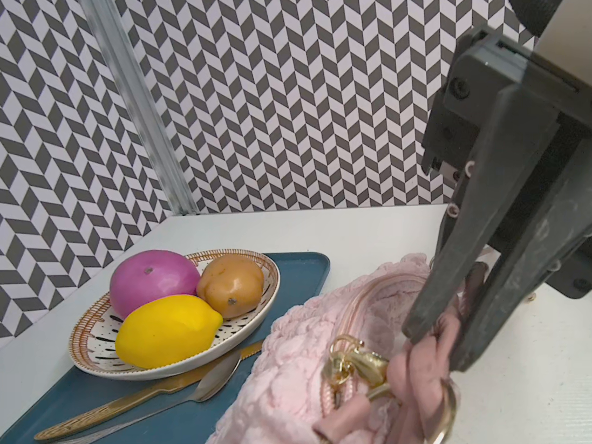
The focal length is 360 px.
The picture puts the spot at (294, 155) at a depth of seven hundred five millimetres.
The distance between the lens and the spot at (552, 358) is two hundred sixty-eight millimetres.
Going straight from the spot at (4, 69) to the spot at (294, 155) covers three hundred sixty-nine millimetres.
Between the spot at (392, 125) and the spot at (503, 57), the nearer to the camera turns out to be the spot at (503, 57).
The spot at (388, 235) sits five hundred thirteen millimetres from the camera.
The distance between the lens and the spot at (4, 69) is five hundred fifty-nine millimetres.
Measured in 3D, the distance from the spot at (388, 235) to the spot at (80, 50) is five hundred eleven millimetres.
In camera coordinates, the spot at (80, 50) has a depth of six hundred fifty millimetres.
